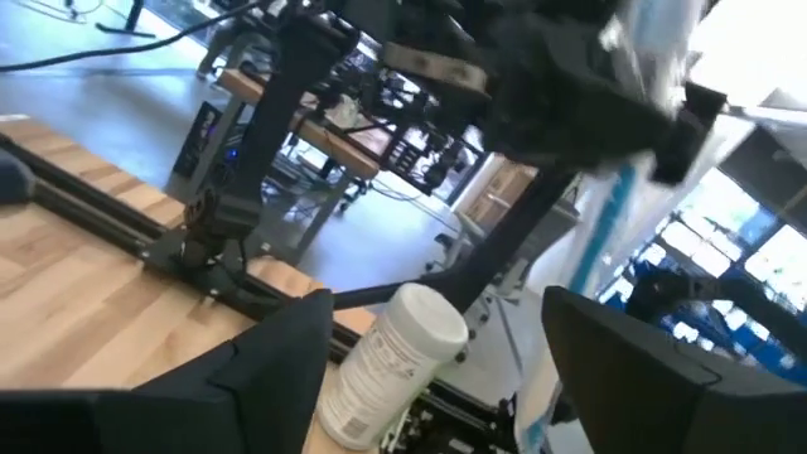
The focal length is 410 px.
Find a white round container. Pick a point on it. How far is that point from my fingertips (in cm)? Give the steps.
Where the fingertips would meet: at (444, 302), depth ≈ 11.0 cm
White round container: at (416, 338), depth ≈ 47.1 cm
Ahead = object depth - fingertip depth = 47.1 - 11.0 = 36.1 cm
Right of the fingertips ≈ 0.2 cm
Down from the fingertips ≈ 10.5 cm
Total distance = √(ahead² + right² + down²) = √(36.1² + 0.2² + 10.5²) = 37.6 cm
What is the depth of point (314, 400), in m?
0.09
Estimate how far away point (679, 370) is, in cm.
6.4
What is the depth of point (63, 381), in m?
0.40
